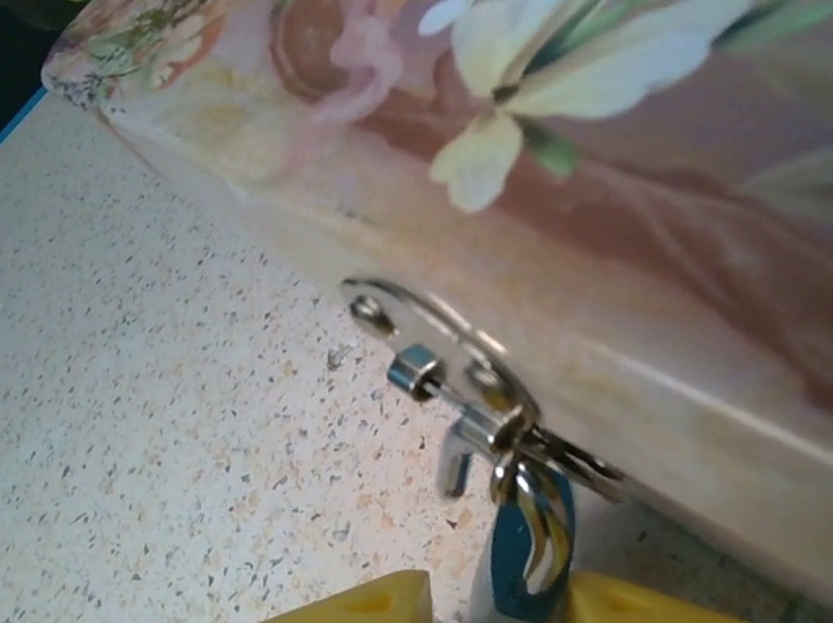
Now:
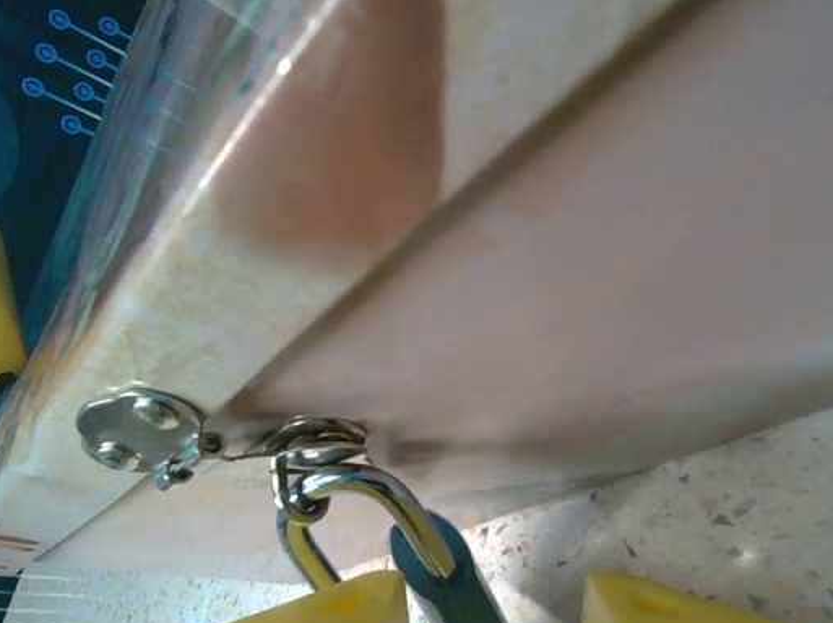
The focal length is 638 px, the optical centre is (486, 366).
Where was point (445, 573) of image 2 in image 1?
moved
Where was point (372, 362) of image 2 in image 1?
moved
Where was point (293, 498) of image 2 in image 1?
moved
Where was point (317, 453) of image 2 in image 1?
moved
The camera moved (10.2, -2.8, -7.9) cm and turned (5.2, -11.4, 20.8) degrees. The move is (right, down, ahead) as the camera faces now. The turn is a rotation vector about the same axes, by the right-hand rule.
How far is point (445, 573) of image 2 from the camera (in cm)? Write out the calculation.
Match in image 1: it moved, so can't triangulate
Depth ≈ 9.8 cm
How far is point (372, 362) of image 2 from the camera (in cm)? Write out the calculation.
Match in image 1: it moved, so can't triangulate
Depth ≈ 7.3 cm
